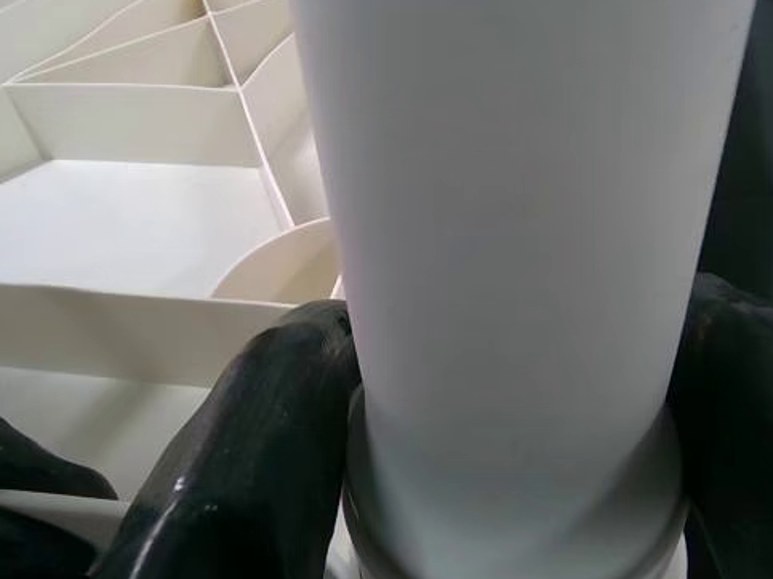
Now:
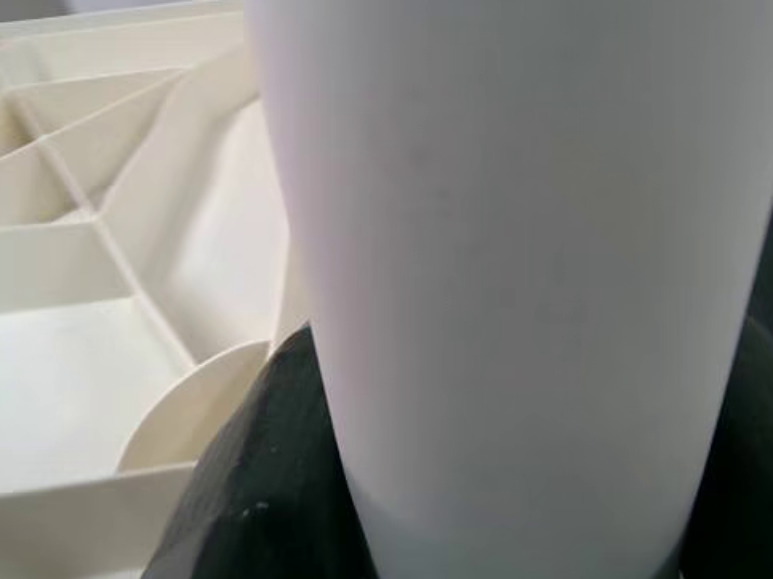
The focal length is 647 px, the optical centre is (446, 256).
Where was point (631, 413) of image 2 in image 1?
[588, 266]
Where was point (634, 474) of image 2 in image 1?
[585, 327]
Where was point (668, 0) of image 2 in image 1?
out of view
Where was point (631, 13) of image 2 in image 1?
out of view
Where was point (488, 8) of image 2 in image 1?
out of view
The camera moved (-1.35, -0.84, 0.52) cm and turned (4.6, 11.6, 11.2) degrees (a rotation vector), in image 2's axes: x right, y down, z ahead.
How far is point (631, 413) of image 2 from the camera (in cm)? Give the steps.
In image 1: (588, 266)
Lens distortion: small
Corrected for the turn = (588, 266) rotated by (-4.6, -11.6, -11.2) degrees = (460, 303)
Parallax in x = 460 - 631 = -171 px
Pixels from centre = 460 - 446 = 14 px
Depth = (focal length * move right - pixels from centre * move ahead) / parallax = (647 * (-1.35) - 14 * 0.52) / (-171) = (-873.45 - 7.28) / (-171) = -880.73 / (-171) = 5.2 cm
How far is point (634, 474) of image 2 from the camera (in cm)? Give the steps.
In image 1: (585, 327)
Lens distortion: small
Corrected for the turn = (585, 327) rotated by (-4.6, -11.6, -11.2) degrees = (469, 362)
Parallax in x = 469 - 634 = -165 px
Pixels from centre = 469 - 446 = 23 px
Depth = (focal length * move right - pixels from centre * move ahead) / parallax = (647 * (-1.35) - 23 * 0.52) / (-165) = (-873.45 - 11.96) / (-165) = -885.41 / (-165) = 5.4 cm
